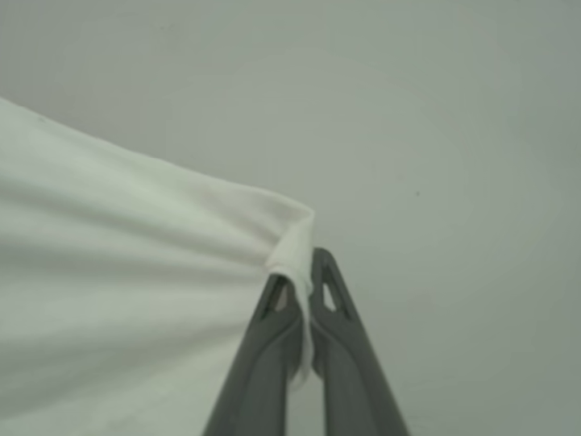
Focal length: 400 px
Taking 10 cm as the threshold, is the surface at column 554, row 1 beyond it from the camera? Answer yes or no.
yes
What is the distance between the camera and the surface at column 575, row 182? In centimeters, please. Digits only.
36.2
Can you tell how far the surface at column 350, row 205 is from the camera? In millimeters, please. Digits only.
301
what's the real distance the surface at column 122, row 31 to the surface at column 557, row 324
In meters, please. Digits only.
0.462
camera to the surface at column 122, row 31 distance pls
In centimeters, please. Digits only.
25.4
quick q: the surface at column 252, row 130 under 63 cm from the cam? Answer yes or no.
yes
